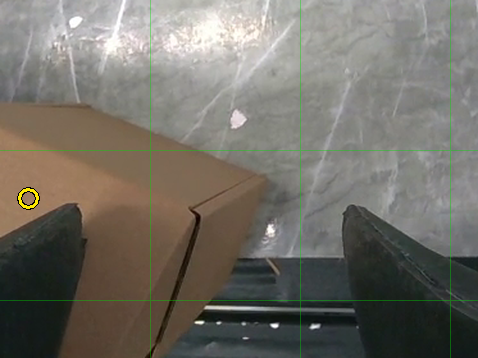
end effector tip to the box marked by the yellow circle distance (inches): 2.4
